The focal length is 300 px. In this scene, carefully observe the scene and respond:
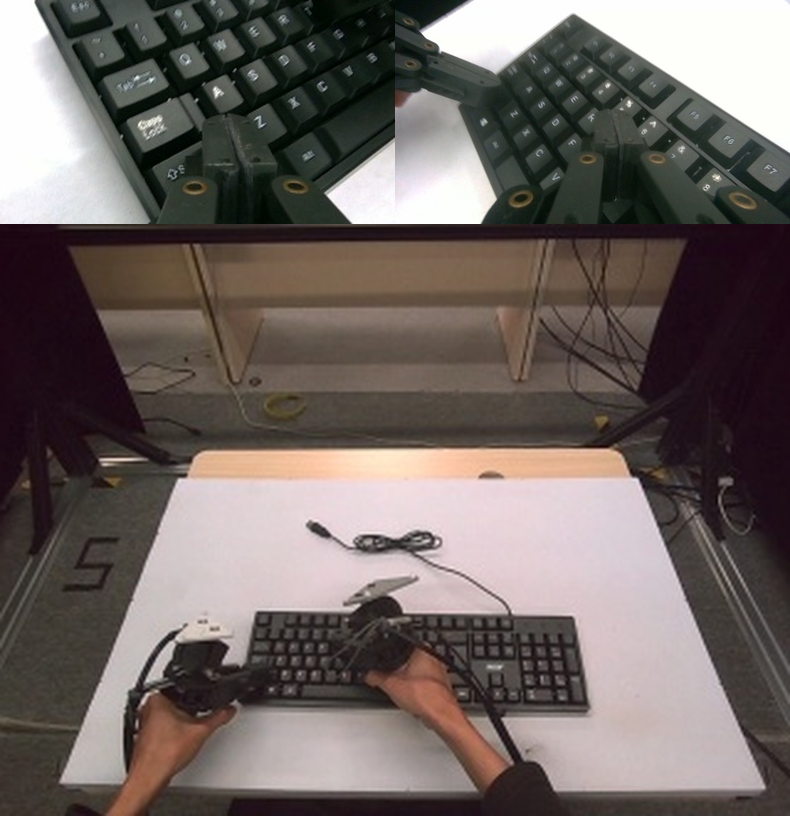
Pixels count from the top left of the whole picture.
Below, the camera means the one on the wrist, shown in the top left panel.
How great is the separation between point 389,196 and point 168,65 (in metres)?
0.121

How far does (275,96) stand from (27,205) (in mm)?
107

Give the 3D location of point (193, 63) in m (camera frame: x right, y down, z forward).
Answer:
(-0.002, -0.020, 0.123)

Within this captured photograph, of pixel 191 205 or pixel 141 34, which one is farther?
pixel 141 34

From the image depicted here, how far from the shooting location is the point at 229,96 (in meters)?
0.121

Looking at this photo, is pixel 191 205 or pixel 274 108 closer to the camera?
pixel 191 205

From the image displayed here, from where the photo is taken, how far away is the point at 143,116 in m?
0.110

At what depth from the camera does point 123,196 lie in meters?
0.115

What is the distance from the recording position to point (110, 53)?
0.384 ft

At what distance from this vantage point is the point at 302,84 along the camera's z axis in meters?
0.137

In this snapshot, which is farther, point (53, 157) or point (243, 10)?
point (243, 10)

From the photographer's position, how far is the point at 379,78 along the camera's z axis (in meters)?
0.146

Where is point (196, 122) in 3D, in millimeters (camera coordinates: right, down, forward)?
(0, 4, 115)

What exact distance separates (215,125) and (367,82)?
9.1cm

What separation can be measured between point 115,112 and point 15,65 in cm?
5.6

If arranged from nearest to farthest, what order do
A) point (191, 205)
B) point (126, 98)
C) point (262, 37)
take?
point (191, 205) → point (126, 98) → point (262, 37)

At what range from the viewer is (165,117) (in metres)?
0.112

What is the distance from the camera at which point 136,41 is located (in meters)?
0.122

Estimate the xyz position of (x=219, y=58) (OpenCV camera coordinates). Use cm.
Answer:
(0.9, -2.3, 12.7)

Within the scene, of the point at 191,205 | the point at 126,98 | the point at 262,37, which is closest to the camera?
the point at 191,205

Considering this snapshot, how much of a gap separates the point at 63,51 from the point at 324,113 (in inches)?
4.44

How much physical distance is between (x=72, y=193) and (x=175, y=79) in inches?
2.32

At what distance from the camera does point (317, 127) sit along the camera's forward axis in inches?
4.99
